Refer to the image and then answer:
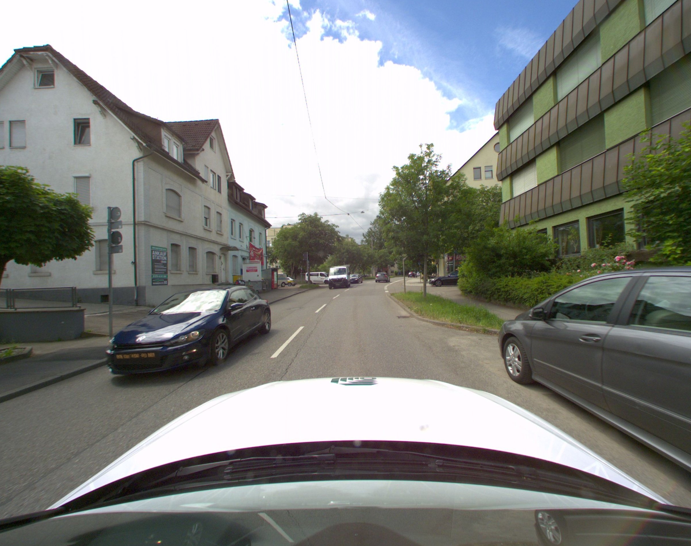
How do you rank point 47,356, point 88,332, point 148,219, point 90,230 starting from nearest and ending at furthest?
point 47,356 → point 90,230 → point 88,332 → point 148,219

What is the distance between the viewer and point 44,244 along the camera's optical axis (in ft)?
19.9

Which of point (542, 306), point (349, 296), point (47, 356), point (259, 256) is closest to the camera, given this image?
point (542, 306)

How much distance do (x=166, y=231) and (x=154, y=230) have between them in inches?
33.3

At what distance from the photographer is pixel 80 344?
669cm

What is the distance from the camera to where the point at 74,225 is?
22.6 ft

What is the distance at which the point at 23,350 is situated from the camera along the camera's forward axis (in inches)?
239

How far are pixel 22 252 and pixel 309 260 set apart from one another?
30.7 m

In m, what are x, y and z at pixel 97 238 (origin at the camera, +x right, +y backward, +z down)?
(-6.35, -7.23, -0.88)

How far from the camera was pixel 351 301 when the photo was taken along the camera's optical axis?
14.9 meters

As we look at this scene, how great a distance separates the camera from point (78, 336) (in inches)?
313

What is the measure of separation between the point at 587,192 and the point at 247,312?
11.9 meters

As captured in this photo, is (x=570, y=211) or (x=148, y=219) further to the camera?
(x=148, y=219)

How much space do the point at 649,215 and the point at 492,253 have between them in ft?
20.3

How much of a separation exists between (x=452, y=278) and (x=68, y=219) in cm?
2535

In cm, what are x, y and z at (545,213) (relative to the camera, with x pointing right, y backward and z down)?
(870, -1191, -256)

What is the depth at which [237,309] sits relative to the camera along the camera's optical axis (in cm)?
601

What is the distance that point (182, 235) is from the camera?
1667cm

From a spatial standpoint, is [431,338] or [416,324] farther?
[416,324]

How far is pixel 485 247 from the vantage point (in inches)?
461

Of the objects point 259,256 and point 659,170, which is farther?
point 259,256

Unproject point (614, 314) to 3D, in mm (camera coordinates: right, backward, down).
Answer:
(2316, -2356, 355)

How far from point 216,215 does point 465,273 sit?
1782 centimetres
